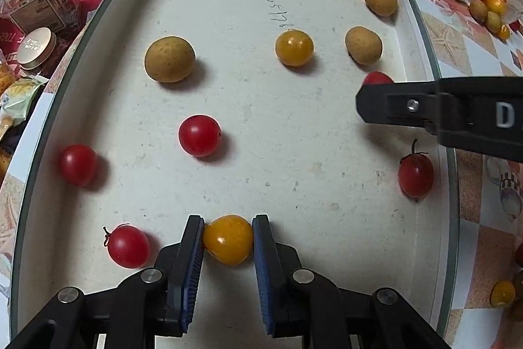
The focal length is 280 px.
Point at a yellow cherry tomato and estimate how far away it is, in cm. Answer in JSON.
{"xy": [229, 239], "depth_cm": 10.9}
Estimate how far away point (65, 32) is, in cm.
38.7
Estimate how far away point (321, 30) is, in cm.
17.0
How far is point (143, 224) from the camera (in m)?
0.130
